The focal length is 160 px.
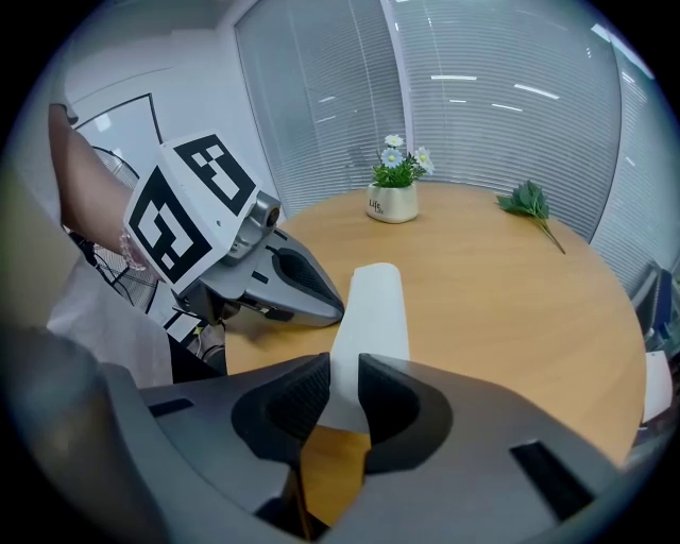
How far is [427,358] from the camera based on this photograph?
0.131 metres

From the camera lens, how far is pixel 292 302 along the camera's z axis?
133 millimetres

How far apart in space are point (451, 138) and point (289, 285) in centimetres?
93.0

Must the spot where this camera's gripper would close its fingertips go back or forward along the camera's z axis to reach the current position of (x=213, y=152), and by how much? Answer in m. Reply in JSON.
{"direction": "back", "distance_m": 0.034}

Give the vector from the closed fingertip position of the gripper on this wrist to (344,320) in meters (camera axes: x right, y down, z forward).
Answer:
(0.009, -0.001, 0.062)

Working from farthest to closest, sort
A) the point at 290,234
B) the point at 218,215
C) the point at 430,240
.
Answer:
the point at 290,234 > the point at 430,240 > the point at 218,215

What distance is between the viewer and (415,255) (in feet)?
0.829

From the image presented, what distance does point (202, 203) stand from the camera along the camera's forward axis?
0.062m

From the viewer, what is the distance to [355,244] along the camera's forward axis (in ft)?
1.018

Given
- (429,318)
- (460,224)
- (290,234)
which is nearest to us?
(429,318)

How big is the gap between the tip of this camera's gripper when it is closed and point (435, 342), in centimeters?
10.7

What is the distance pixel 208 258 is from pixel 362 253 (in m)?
0.238

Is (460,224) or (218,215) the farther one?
(460,224)

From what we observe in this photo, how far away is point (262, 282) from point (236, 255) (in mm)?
32

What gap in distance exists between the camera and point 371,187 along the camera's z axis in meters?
0.356

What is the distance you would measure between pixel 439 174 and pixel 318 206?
63.9 cm

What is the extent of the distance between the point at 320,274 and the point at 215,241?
0.397 ft

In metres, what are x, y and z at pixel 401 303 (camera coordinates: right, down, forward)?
(0.069, 0.037, 0.182)

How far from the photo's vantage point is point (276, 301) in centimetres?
12.2

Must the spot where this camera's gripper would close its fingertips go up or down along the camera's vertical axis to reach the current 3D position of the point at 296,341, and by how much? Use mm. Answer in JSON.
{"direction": "down", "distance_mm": 27}

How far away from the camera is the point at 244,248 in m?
0.105

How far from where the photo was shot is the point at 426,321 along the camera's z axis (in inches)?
6.33

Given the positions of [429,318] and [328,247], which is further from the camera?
[328,247]

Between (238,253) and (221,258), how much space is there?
1.2 centimetres

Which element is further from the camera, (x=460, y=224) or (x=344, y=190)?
(x=344, y=190)

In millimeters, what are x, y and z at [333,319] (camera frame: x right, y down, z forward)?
(-10, 50, 166)

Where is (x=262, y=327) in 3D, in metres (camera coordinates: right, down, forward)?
(-0.106, 0.074, 0.195)
